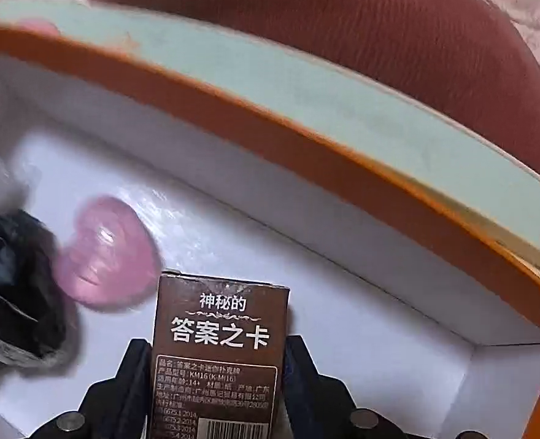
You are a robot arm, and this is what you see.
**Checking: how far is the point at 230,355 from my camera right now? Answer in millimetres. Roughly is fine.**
106 millimetres.

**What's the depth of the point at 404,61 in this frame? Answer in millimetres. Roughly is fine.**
157 millimetres.

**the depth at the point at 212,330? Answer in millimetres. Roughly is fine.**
108 millimetres.

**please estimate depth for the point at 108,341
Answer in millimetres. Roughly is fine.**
118 millimetres.

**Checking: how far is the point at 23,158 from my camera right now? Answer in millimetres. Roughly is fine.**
132 millimetres.

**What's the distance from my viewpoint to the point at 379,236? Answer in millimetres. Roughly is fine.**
100 millimetres.

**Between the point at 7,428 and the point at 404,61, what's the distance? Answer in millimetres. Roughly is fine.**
230 millimetres.

